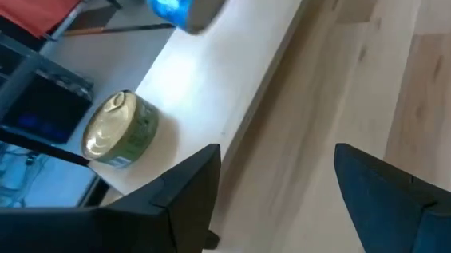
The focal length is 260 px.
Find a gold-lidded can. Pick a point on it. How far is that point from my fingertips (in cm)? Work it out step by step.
Where the fingertips would meet: at (281, 157), depth ≈ 11.0 cm
Gold-lidded can: at (121, 128), depth ≈ 26.8 cm
Ahead = object depth − fingertip depth = 26.8 − 11.0 = 15.8 cm
Right of the fingertips ≈ -15.1 cm
Down from the fingertips ≈ -0.1 cm
Straight-line distance = √(ahead² + right² + down²) = √(15.8² + (-15.1)² + (-0.1)²) = 21.9 cm
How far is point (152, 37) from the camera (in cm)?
257.4
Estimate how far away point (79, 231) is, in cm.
3.5
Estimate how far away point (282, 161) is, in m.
0.25
